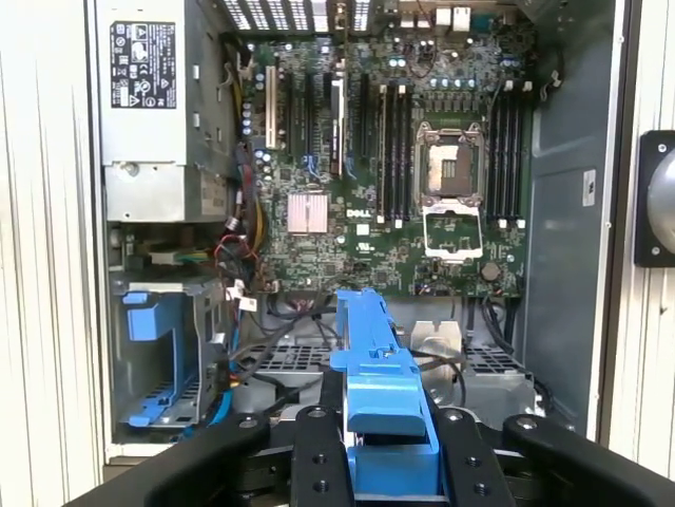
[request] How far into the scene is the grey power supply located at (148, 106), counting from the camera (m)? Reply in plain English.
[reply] The camera's distance to the grey power supply located at (148, 106) comes out to 0.322 metres.
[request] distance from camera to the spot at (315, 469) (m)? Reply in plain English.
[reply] Seen from the camera, the spot at (315, 469) lies at a depth of 0.085 metres.
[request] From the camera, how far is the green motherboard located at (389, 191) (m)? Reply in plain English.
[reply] In this image, the depth of the green motherboard located at (389, 191) is roughly 0.472 metres.
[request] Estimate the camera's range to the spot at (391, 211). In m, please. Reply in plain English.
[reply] From the lens, the spot at (391, 211) is about 0.474 metres away.
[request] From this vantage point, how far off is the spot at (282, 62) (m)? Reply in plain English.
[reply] Seen from the camera, the spot at (282, 62) lies at a depth of 0.462 metres.
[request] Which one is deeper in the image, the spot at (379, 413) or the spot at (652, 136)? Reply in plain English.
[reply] Between the spot at (652, 136) and the spot at (379, 413), the object deeper in the scene is the spot at (652, 136).
